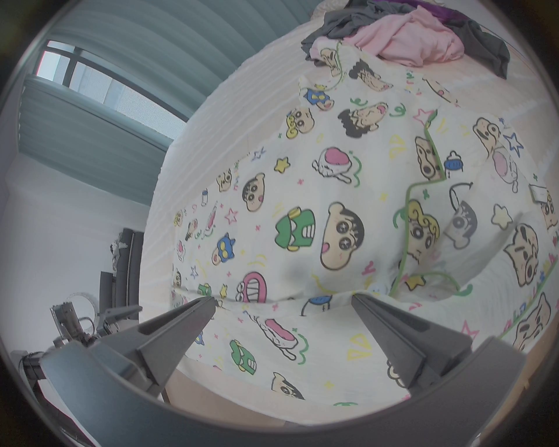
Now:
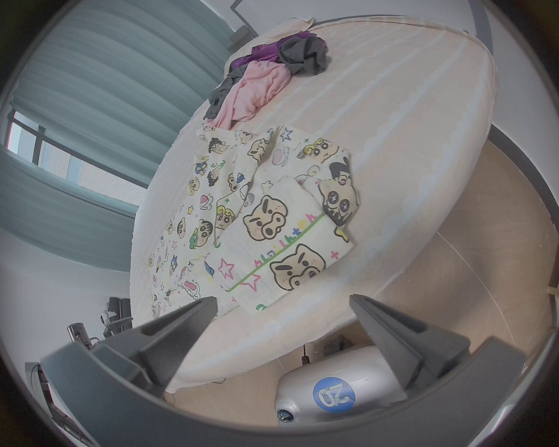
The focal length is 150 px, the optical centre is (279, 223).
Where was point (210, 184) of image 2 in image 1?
[351, 134]
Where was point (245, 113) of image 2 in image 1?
[416, 55]
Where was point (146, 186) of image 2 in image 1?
[187, 118]
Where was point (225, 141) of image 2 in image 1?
[381, 75]
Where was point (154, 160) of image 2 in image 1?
[203, 92]
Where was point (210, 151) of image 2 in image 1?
[357, 77]
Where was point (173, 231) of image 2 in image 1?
[231, 191]
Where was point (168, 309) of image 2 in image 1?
hidden
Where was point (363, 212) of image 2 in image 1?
out of view
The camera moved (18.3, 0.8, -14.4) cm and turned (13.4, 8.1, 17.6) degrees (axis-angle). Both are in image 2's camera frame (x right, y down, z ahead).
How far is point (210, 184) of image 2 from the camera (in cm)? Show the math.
In image 1: (351, 134)
Lens distortion: too large to triangulate
Depth by eye: about 31.4 cm
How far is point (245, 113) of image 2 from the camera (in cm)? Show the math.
In image 1: (416, 55)
Lens distortion: too large to triangulate
Depth by eye: about 30.9 cm
